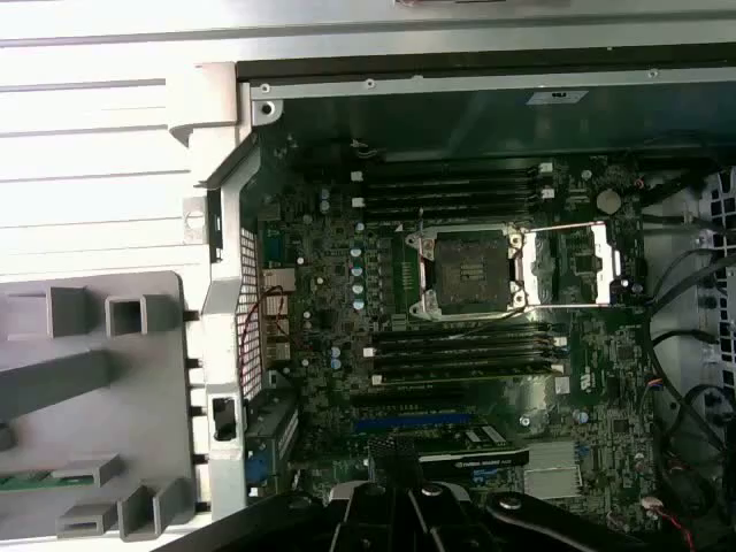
Point (596, 366) and point (441, 110): which is further from the camera? That would be point (596, 366).
Quick one: depth of point (468, 133)? 30.9 centimeters.
Could you estimate how far the socket at pixel (466, 269) is from the camera? That's 36.3 centimeters.
